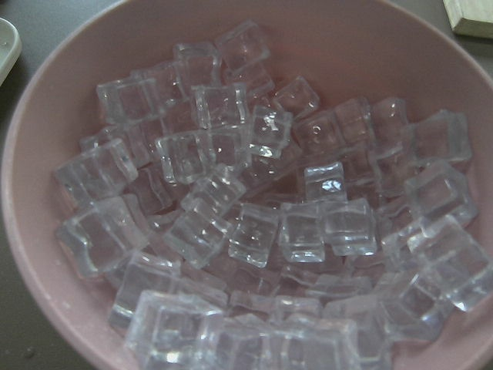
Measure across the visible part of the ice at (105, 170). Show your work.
Physical size ≈ 3.4 cm
Edges: (65, 189), (130, 159)
Size in pixels = √((130 - 65)² + (189 - 159)²) = 72 px
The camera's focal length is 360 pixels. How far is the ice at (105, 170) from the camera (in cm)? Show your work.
Distance from the camera = focal length · physical size / size in pixels = 360 · 3.4 / 72 = 17.0 cm
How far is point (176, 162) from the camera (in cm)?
20.1
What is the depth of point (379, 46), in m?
0.21
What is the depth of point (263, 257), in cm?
19.3
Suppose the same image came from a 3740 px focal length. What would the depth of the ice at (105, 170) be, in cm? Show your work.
Distance from the camera = focal length · physical size / size in pixels = 3740 · 3.4 / 72 = 176.6 cm
